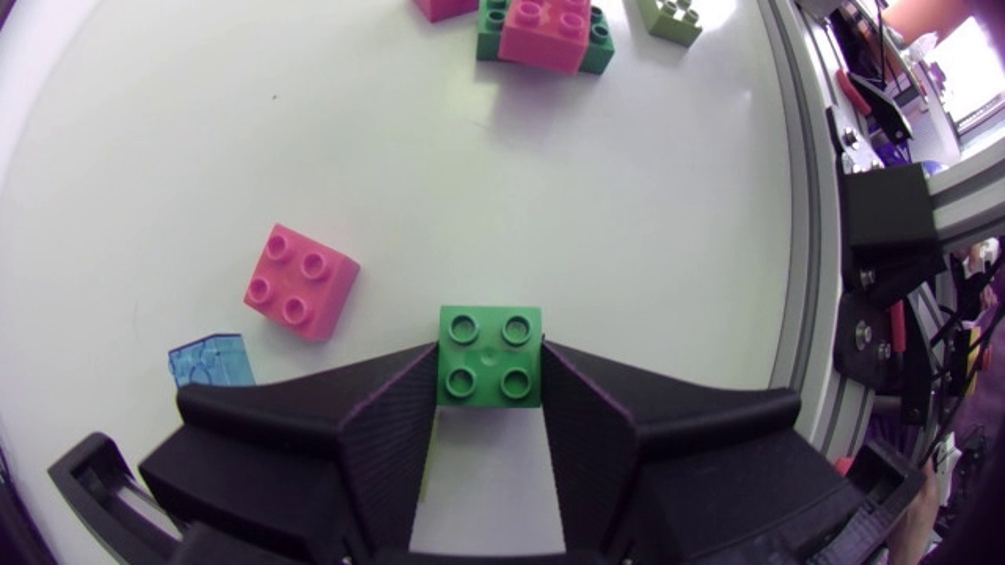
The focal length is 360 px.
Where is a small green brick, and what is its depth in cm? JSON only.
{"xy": [490, 346], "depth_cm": 10.4}
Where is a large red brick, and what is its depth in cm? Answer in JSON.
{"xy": [545, 32], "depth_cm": 10.9}
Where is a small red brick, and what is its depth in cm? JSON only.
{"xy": [300, 283], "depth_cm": 10.6}
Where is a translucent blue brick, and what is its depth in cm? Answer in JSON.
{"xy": [212, 360], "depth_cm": 9.8}
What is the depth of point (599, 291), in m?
0.13
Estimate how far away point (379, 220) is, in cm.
13.2
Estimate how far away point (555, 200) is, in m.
0.14
